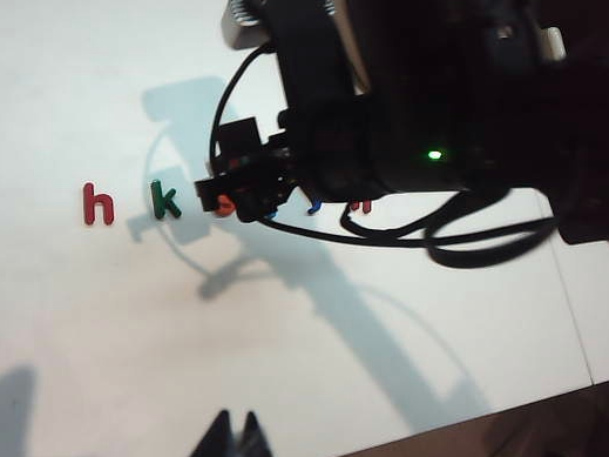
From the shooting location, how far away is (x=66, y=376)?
1.184 feet

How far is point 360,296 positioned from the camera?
0.494 metres

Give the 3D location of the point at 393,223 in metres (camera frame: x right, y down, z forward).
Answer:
(0.090, -0.005, 0.539)

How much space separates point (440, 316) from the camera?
53.1cm

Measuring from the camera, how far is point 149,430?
1.233ft

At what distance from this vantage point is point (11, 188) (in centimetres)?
37.8

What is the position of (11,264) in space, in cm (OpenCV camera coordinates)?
(-20.2, 2.5, 36.4)

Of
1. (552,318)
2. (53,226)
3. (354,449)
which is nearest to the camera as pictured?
(53,226)

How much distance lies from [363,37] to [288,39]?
0.262 ft

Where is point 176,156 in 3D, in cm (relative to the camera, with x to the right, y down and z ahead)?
(-10.8, -6.1, 44.7)

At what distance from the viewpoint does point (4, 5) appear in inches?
16.29

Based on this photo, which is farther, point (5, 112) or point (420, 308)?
point (420, 308)

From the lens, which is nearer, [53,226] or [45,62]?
[53,226]

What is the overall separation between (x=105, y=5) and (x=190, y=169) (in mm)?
163

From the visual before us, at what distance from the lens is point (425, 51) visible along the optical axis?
0.216 meters

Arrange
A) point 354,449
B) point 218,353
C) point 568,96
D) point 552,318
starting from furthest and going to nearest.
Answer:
point 552,318 > point 354,449 > point 218,353 > point 568,96

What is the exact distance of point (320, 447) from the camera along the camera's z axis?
1.418 ft

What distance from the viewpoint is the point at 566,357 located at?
23.47 inches

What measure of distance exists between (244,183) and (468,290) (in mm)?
345

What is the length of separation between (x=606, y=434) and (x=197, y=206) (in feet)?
5.488

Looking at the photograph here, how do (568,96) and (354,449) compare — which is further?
(354,449)

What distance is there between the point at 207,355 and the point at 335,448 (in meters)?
0.131

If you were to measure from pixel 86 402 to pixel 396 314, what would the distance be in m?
0.278
